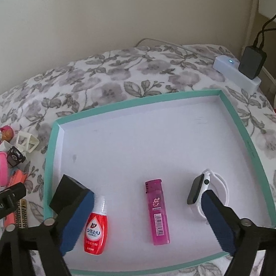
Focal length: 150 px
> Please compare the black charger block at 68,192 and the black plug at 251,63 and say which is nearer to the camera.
the black charger block
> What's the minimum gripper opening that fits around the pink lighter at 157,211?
2.0 cm
